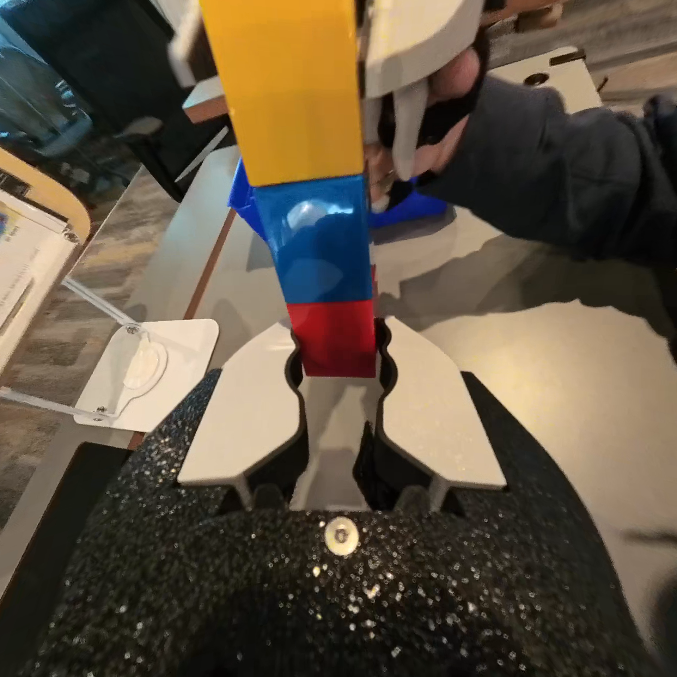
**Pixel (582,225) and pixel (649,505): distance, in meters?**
My estimate is 0.224 meters.

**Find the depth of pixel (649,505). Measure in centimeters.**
I'd say 20.4 centimeters.

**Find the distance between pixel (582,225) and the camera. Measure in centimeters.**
The camera is 25.0 centimeters from pixel (582,225).

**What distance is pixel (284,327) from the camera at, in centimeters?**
Roughly 11.5 centimeters.

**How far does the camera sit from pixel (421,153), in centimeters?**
17.1 centimeters.

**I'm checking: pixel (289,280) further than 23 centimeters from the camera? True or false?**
false

